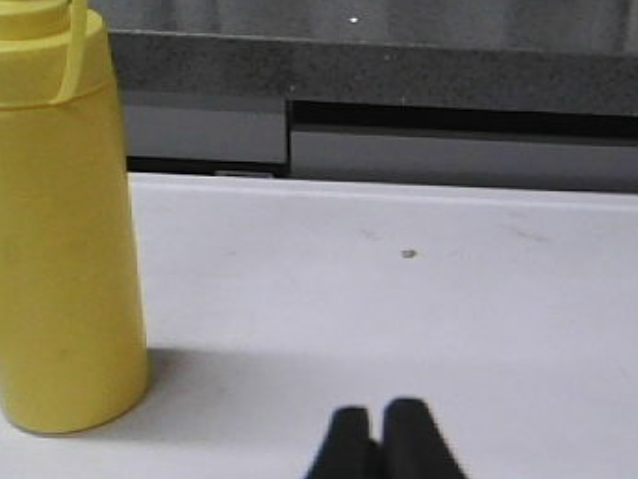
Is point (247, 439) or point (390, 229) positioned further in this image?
point (390, 229)

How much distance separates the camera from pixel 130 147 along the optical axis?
0.617m

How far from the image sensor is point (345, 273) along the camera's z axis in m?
0.498

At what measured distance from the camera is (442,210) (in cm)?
56.2

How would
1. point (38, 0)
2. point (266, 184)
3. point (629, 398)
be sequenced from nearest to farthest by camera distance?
point (38, 0) < point (629, 398) < point (266, 184)

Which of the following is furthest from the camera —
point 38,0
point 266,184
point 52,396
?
point 266,184

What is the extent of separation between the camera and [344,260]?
0.510m

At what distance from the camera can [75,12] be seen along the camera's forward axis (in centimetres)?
29.5

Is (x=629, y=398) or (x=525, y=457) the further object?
(x=629, y=398)

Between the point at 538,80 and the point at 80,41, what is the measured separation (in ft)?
1.030

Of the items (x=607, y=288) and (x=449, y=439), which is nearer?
(x=449, y=439)

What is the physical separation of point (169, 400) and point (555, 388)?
0.563ft

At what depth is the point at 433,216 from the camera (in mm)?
555

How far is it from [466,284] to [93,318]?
209mm

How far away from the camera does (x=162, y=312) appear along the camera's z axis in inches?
18.32

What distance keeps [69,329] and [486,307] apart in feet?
0.699

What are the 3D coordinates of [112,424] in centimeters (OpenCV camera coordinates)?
(-8.6, 7.7, 39.1)

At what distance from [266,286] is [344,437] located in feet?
1.267

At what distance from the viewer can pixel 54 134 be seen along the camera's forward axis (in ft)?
1.040

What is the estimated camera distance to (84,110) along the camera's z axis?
12.63 inches

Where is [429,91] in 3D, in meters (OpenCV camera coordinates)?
(0.067, -0.090, 0.553)

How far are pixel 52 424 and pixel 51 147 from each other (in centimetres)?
12.1

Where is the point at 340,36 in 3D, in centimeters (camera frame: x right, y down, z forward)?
(1.3, -12.5, 56.0)
